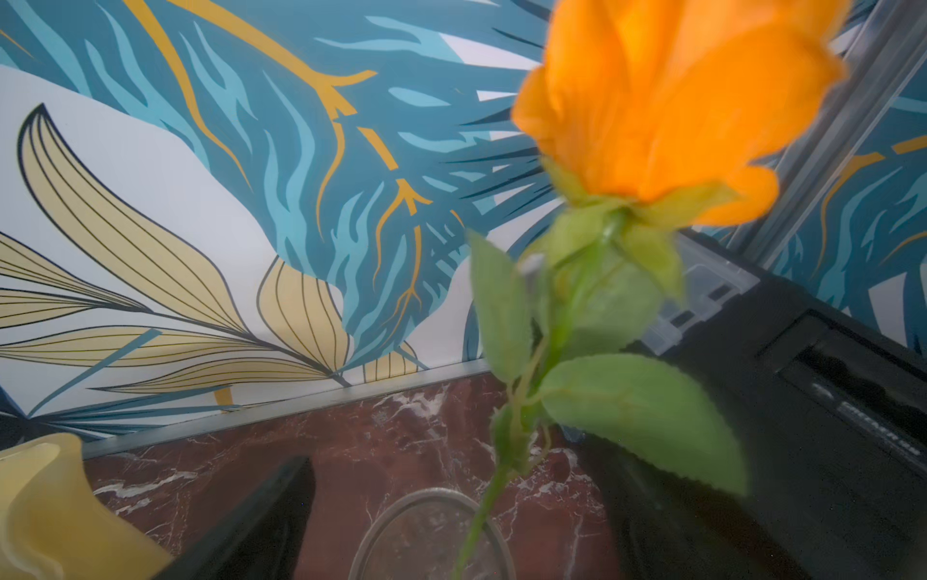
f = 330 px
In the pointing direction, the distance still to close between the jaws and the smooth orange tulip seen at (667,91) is 2.0 cm.
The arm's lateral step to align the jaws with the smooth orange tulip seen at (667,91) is 4.7 cm right.
